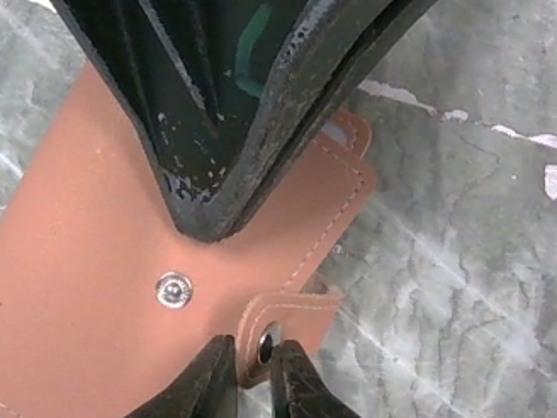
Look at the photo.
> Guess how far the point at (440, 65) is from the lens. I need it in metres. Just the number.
0.178
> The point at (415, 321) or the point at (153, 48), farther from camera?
point at (415, 321)
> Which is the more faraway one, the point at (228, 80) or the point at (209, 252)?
point at (209, 252)
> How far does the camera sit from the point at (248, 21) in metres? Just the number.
0.107
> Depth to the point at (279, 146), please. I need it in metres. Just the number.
0.121
